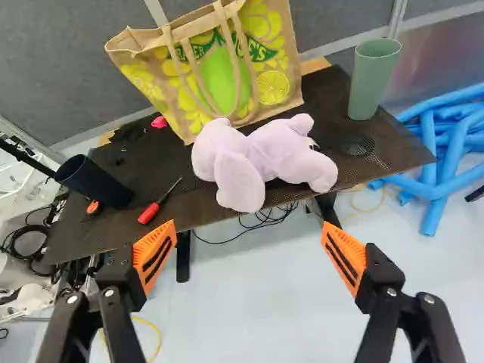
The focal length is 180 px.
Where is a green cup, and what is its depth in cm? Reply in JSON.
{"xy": [371, 79], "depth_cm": 40.3}
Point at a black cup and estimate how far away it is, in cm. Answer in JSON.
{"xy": [91, 181], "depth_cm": 45.4}
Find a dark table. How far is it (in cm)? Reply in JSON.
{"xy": [359, 170], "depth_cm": 42.3}
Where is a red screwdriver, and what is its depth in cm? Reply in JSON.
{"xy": [152, 212], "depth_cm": 49.6}
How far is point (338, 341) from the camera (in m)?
0.761
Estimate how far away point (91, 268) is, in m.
0.745
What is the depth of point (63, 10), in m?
0.535
